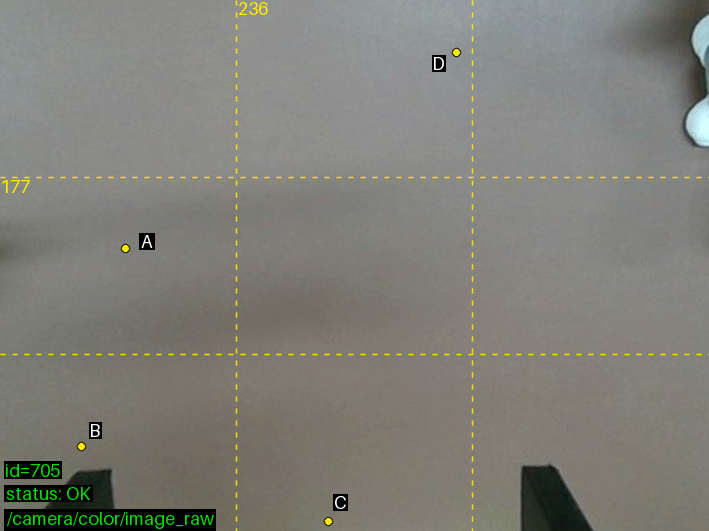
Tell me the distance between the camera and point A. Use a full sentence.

In camera coordinates, point A has a depth of 66.2 cm.

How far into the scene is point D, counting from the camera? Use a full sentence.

The photo places point D at a depth of 59.6 cm.

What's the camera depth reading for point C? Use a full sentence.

The distance from the camera to point C is 73.0 cm.

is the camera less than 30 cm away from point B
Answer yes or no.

No.

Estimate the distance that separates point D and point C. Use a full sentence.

Measured in 3D, the distance from point D to point C is 48.6 cm.

